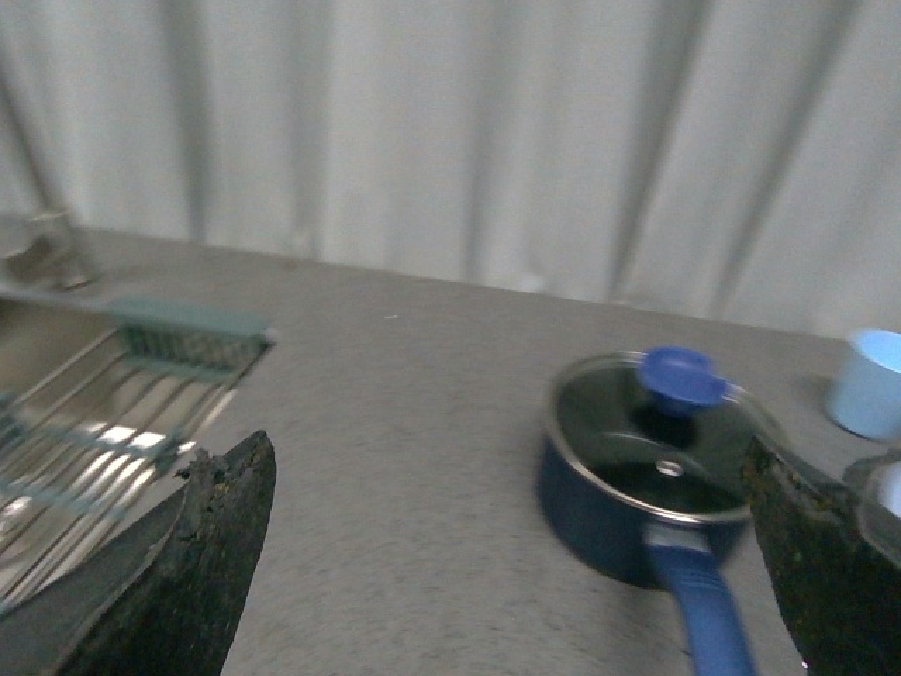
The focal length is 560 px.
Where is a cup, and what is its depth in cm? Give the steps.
Location: (865, 397)
Edge pixels: (863, 330), (863, 435)
Apparent span = 435 - 330 = 105 px
True span ~ 10.2 cm
Distance = focal length * true span / apparent span = 560 * 10.2 / 105 = 54.4 cm
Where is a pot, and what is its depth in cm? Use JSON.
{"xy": [652, 435], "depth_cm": 39.8}
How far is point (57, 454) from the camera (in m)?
0.548
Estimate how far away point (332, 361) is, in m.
0.586
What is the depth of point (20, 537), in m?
0.456
